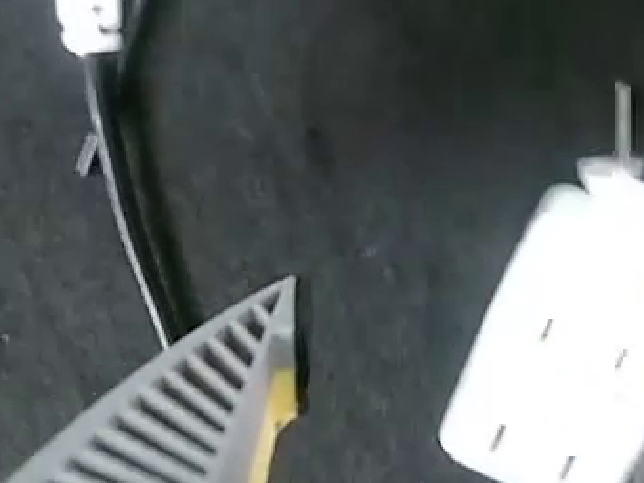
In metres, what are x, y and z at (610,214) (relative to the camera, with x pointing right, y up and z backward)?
(0.044, 0.004, -0.131)

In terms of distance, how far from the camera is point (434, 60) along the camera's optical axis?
0.150 metres

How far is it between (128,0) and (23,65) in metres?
0.023

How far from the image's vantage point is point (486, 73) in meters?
0.150

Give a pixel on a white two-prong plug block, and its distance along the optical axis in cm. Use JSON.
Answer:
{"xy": [572, 342], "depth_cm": 13.0}

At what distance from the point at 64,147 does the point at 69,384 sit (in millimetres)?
46

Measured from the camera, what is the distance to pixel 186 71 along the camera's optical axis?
0.506 ft

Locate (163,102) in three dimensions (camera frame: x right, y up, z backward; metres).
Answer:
(-0.029, 0.025, -0.156)

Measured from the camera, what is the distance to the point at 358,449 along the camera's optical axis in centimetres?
17.2

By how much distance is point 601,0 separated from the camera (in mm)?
145

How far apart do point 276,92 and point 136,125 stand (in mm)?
26

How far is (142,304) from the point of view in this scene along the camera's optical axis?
16.7 cm

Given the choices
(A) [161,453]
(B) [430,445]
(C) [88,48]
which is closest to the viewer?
(A) [161,453]

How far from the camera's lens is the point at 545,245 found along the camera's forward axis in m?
0.132

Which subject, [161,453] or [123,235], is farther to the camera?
[123,235]

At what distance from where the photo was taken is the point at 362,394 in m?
0.168

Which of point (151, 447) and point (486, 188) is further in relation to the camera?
point (486, 188)
